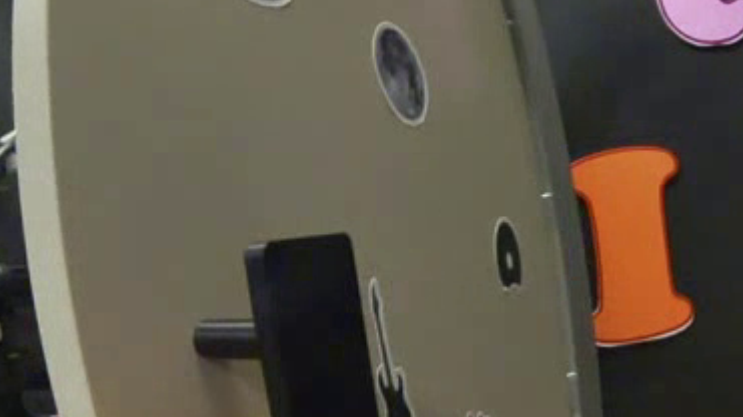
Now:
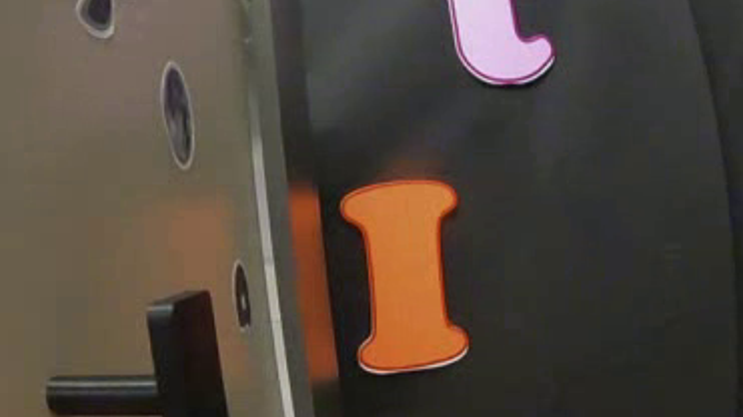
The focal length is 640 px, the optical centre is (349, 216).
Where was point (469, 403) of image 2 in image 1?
[697, 373]
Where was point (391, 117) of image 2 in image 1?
[607, 83]
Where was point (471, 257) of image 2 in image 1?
[694, 223]
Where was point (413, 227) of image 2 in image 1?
[637, 195]
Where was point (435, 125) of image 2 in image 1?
[650, 89]
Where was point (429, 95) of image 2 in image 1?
[641, 60]
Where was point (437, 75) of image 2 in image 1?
[646, 39]
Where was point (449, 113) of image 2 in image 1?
[662, 77]
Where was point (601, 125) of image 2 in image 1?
out of view
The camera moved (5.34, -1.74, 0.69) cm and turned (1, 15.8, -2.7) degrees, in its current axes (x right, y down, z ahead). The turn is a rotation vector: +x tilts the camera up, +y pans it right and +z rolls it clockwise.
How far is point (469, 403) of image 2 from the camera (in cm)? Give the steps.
Same point in image 1: (697, 373)
Lens distortion: too large to triangulate
Estimated depth ≈ 63.5 cm
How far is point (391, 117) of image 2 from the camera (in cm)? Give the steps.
Same point in image 1: (607, 83)
Lens distortion: too large to triangulate
Estimated depth ≈ 64.8 cm
